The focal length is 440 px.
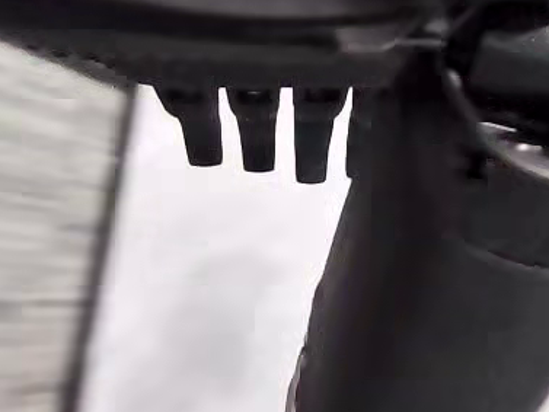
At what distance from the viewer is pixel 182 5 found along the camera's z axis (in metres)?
0.050

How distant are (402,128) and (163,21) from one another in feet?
0.113

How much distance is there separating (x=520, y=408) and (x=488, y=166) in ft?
0.136

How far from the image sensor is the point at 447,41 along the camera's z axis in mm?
54

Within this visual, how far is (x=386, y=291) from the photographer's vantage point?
0.068m

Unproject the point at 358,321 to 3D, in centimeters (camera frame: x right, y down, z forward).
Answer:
(1.4, 1.9, 7.3)

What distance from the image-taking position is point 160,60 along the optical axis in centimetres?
6.3

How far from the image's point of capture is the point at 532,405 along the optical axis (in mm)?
67

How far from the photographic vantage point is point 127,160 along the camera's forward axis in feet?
2.782

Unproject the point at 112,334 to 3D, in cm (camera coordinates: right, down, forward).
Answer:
(-27.4, 21.8, 77.5)

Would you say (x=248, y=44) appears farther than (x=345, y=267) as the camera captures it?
No

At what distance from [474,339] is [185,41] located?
0.188ft

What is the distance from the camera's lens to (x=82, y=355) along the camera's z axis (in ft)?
2.416

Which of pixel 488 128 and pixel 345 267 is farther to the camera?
pixel 345 267

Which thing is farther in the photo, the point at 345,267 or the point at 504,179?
the point at 345,267

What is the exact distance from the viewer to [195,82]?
7.1cm

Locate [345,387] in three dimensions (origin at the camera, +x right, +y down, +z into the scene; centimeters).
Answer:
(1.3, 3.3, 7.9)

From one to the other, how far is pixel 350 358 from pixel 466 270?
29mm

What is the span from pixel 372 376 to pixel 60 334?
75.5 centimetres

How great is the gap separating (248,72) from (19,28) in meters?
0.029

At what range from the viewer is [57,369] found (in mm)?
708
